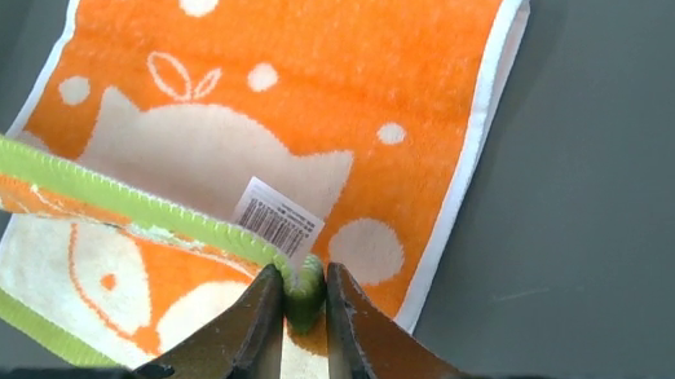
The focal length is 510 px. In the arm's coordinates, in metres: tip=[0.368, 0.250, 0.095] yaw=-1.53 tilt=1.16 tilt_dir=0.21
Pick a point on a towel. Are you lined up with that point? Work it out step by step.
Towel: pixel (242, 106)
Spot straight below the gripper: (305, 276)
Error right in the picture ~ -0.063 m
Error up in the picture ~ 0.097 m
Picture right, in the arm's axes = (cos(yaw), sin(yaw)) = (cos(-1.53), sin(-1.53)) = (0.041, -0.999)
Picture up, in the arm's axes = (-sin(yaw), cos(yaw)) = (0.999, 0.041)
Move = error right * picture right + error up * picture up = -0.063 * (0.041, -0.999) + 0.097 * (0.999, 0.041) = (0.094, 0.067) m
New position = tip + move = (0.368, 0.250) + (0.094, 0.067) = (0.462, 0.317) m
Length of the move = sqrt(0.094**2 + 0.067**2) = 0.115 m
Lined up (within 0.02 m)? 0.115 >= 0.02, so no
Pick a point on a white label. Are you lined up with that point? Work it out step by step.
White label: pixel (276, 219)
Spot straight below the gripper: (305, 276)
Error right in the picture ~ -0.045 m
Error up in the picture ~ 0.037 m
Picture right, in the arm's axes = (cos(yaw), sin(yaw)) = (cos(-1.53), sin(-1.53)) = (0.041, -0.999)
Picture up, in the arm's axes = (-sin(yaw), cos(yaw)) = (0.999, 0.041)
Move = error right * picture right + error up * picture up = -0.045 * (0.041, -0.999) + 0.037 * (0.999, 0.041) = (0.035, 0.046) m
New position = tip + move = (0.368, 0.250) + (0.035, 0.046) = (0.403, 0.296) m
Length of the move = sqrt(0.035**2 + 0.046**2) = 0.058 m
Lined up (within 0.02 m)? 0.058 >= 0.02, so no
